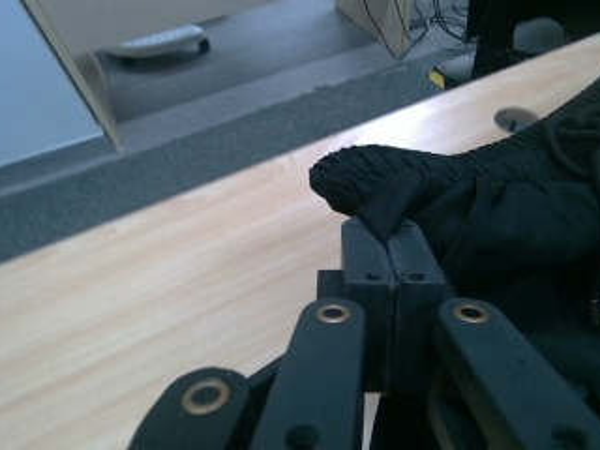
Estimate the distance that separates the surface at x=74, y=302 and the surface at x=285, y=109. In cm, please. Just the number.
123.5
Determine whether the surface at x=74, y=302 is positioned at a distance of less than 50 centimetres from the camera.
Yes
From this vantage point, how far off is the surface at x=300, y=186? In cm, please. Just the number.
39.7
